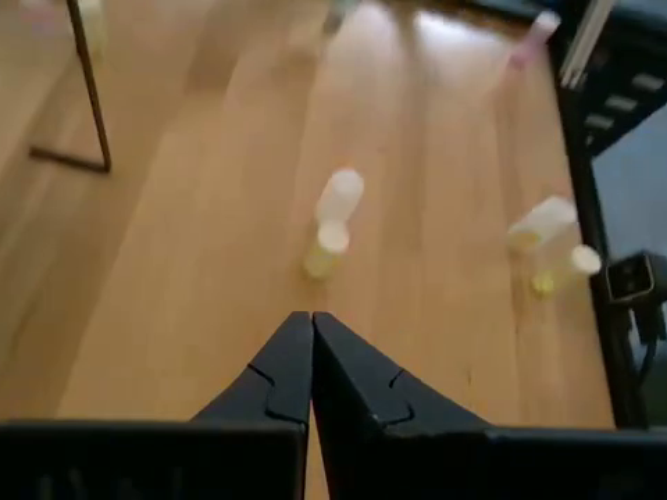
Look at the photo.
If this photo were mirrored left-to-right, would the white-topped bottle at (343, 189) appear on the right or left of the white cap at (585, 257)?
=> right
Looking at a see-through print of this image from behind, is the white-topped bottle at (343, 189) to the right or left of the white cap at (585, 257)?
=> right
